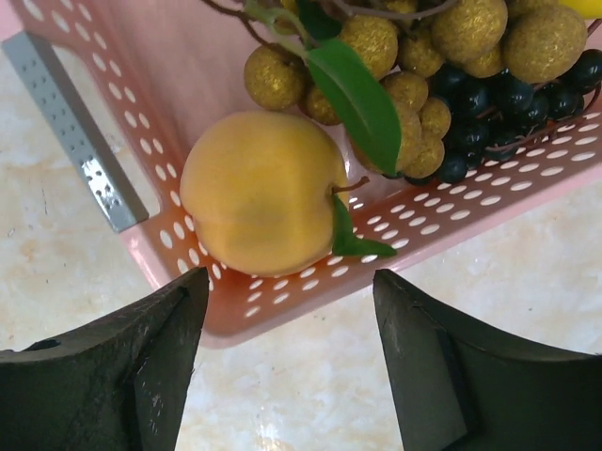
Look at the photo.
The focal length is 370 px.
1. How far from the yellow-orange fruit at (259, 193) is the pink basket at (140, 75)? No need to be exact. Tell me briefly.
It's about 0.12 m.
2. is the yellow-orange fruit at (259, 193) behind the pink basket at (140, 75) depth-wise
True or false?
false
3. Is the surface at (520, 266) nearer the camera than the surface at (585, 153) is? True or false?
false
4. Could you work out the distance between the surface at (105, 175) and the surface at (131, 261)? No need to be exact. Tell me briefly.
About 0.11 m.
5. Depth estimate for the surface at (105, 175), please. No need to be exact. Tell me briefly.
Roughly 0.14 m from the viewpoint.
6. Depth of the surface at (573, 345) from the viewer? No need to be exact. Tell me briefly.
I'd estimate 0.26 m.
